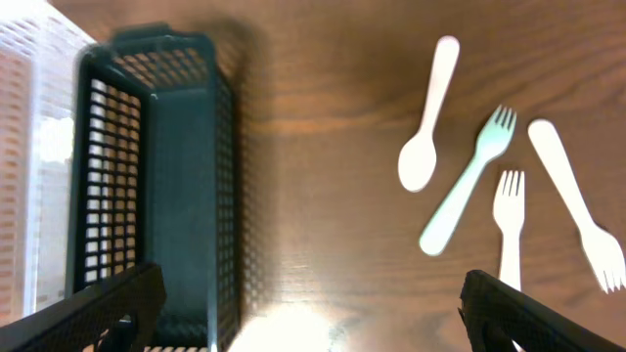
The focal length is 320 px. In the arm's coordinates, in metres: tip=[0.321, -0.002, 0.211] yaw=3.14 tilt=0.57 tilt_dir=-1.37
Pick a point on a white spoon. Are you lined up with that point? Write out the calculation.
White spoon: at (418, 155)
Where the gripper would land: (340, 238)
Gap right in the picture: about 0.076 m
Gap up in the picture: about 0.079 m
Picture right, in the arm's axes = (cos(yaw), sin(yaw)) = (cos(3.14), sin(3.14)) = (-1.000, 0.002)
Picture up, in the arm's axes = (-sin(yaw), cos(yaw)) = (-0.002, -1.000)
Move = gap right * picture right + gap up * picture up = 0.076 * (-1.000, 0.002) + 0.079 * (-0.002, -1.000) = (-0.076, -0.079) m
Target = tip + move = (0.321, -0.002) + (-0.076, -0.079) = (0.245, -0.081) m
Length of the move = sqrt((-0.076)^2 + (-0.079)^2) = 0.110 m
Lined up (within 0.02 m)? 0.110 >= 0.02, so no
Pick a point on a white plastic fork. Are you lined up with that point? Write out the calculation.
White plastic fork: at (601, 244)
Where the gripper would land: (340, 238)
Gap right in the picture: about 0.227 m
Gap up in the picture: about -0.003 m
Picture right, in the arm's axes = (cos(yaw), sin(yaw)) = (cos(3.14), sin(3.14)) = (-1.000, 0.002)
Picture up, in the arm's axes = (-sin(yaw), cos(yaw)) = (-0.002, -1.000)
Move = gap right * picture right + gap up * picture up = 0.227 * (-1.000, 0.002) + (-0.003) * (-0.002, -1.000) = (-0.227, 0.003) m
Target = tip + move = (0.321, -0.002) + (-0.227, 0.003) = (0.094, 0.001) m
Length of the move = sqrt((-0.227)^2 + 0.003^2) = 0.227 m
Lined up (within 0.02 m)? 0.227 >= 0.02, so no
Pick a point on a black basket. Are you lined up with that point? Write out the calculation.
Black basket: at (153, 214)
Where the gripper would land: (340, 238)
Gap right in the picture: about -0.199 m
Gap up in the picture: about 0.023 m
Picture right, in the arm's axes = (cos(yaw), sin(yaw)) = (cos(3.14), sin(3.14)) = (-1.000, 0.002)
Picture up, in the arm's axes = (-sin(yaw), cos(yaw)) = (-0.002, -1.000)
Move = gap right * picture right + gap up * picture up = -0.199 * (-1.000, 0.002) + 0.023 * (-0.002, -1.000) = (0.199, -0.023) m
Target = tip + move = (0.321, -0.002) + (0.199, -0.023) = (0.520, -0.025) m
Length of the move = sqrt(0.199^2 + (-0.023)^2) = 0.200 m
Lined up (within 0.02 m)? 0.200 >= 0.02, so no
